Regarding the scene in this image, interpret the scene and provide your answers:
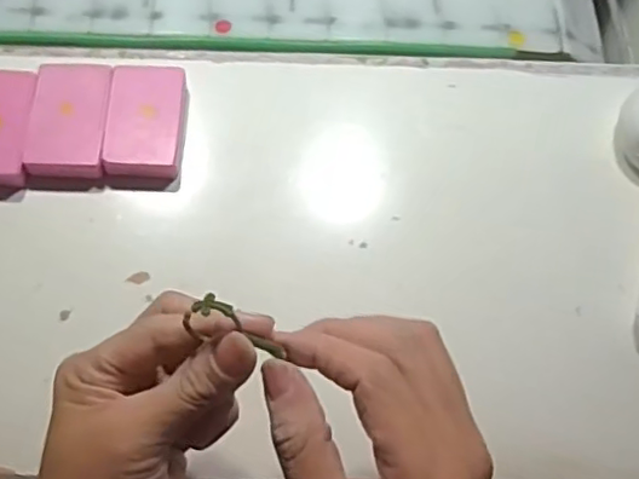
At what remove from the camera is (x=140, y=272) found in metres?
0.39

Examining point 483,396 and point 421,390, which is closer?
point 421,390

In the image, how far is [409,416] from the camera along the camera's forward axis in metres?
0.25

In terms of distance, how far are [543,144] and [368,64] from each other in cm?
12.1

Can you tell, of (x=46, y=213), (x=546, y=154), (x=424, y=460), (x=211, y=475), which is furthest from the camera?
(x=546, y=154)

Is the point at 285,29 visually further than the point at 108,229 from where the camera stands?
Yes

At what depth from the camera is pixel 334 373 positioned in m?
0.26

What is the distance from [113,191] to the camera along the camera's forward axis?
0.41 metres

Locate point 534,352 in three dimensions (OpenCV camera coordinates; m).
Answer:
(0.117, 0.062, 0.403)

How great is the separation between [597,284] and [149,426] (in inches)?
11.07

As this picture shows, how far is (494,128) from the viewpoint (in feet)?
1.48

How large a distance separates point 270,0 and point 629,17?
0.27m

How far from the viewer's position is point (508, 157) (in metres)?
0.45

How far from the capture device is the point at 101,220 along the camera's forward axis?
401mm

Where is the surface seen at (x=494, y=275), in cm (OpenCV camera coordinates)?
(10.1, 2.0, 42.1)

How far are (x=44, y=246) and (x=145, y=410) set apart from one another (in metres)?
0.17

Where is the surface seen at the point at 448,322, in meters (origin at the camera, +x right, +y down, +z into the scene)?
(0.071, 0.046, 0.406)

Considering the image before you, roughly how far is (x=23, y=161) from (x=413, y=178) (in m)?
0.23

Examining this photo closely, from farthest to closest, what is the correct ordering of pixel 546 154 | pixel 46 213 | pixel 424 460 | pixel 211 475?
pixel 546 154 > pixel 46 213 > pixel 211 475 > pixel 424 460

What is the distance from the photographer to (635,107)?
17.23 inches

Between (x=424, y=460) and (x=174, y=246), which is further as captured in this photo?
(x=174, y=246)

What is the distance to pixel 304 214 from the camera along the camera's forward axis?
0.42 metres

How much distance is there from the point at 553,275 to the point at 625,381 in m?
0.07
